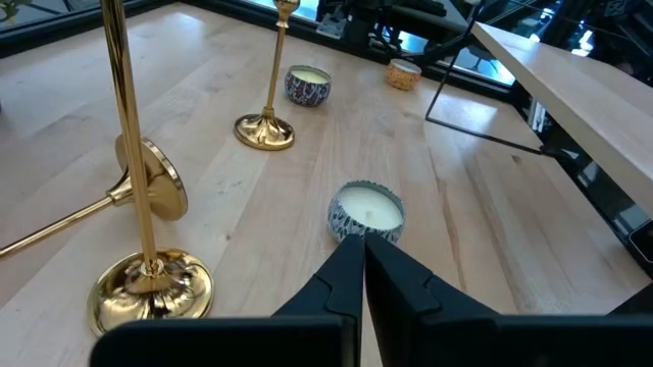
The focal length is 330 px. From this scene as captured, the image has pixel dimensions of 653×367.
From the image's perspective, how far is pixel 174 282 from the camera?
7.85 inches

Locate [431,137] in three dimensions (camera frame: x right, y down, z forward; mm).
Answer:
(145, -71, 469)

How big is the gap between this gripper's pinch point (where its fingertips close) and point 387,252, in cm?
2.2

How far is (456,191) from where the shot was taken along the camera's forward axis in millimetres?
378

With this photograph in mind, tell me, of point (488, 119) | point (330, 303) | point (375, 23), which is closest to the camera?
point (330, 303)

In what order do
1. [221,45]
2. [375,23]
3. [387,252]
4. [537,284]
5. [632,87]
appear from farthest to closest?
[375,23], [221,45], [632,87], [537,284], [387,252]

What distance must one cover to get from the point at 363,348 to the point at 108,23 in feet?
0.69

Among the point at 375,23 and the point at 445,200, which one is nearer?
the point at 445,200

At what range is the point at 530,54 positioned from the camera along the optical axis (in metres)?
0.33

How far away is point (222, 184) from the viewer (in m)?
0.29

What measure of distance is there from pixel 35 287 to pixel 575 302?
0.40 metres

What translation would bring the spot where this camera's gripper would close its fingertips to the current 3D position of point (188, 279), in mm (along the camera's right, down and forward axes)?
(-99, 39, 97)

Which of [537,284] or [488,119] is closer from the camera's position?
[537,284]

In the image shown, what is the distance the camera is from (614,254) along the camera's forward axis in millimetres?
365

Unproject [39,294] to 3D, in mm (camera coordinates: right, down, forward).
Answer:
(-164, 61, 185)

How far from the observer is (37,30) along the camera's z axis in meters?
0.39

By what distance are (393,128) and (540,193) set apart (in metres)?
0.21

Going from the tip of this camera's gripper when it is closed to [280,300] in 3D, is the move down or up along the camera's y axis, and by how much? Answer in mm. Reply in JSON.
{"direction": "down", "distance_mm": 57}

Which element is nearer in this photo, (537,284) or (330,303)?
(330,303)

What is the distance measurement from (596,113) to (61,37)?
0.57 m

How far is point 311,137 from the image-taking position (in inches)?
15.13

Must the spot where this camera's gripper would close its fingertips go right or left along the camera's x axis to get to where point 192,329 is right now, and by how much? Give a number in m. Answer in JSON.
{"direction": "left", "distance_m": 0.025}

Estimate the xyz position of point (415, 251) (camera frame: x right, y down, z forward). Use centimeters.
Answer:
(7.5, 5.6, 28.8)

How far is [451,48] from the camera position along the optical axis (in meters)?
0.69

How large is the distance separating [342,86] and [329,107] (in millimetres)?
91

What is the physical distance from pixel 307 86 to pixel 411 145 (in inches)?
6.11

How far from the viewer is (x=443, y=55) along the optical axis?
694 millimetres
